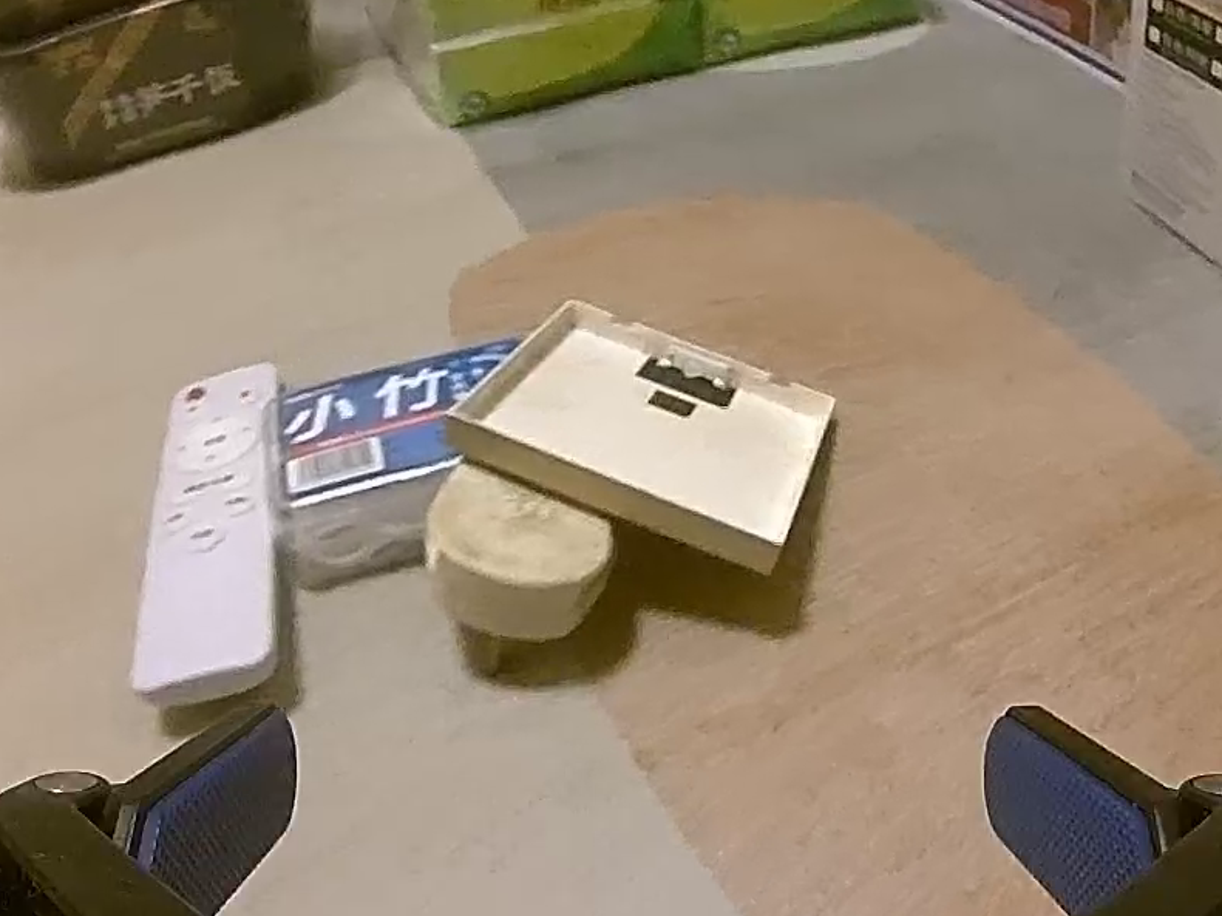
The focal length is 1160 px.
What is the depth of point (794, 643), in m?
0.28
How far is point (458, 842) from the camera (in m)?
0.24
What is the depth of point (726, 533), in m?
0.27
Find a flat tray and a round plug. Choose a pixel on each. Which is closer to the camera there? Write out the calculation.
Flat tray: at (641, 428), depth ≈ 30.9 cm
Round plug: at (518, 556), depth ≈ 26.1 cm
Compare the depths: 26.1 < 30.9
Closer: round plug
